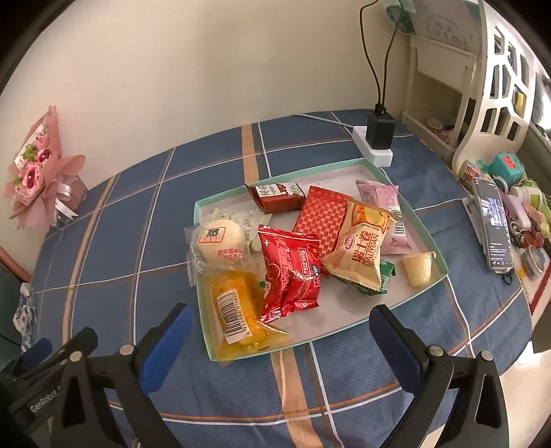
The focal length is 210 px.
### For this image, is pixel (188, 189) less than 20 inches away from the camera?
Yes

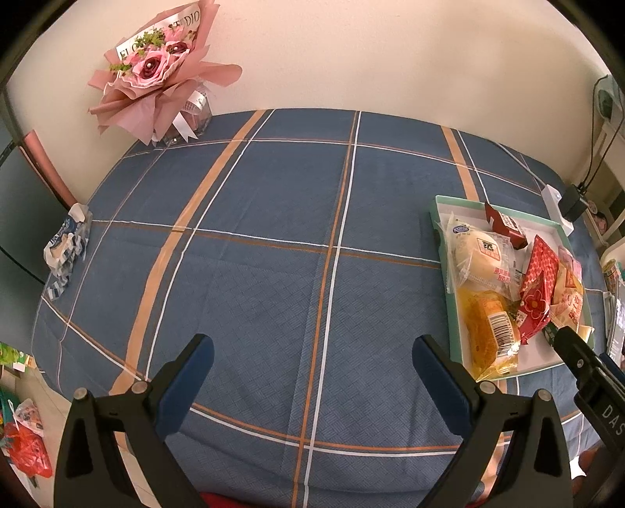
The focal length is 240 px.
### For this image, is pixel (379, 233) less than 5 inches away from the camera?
No

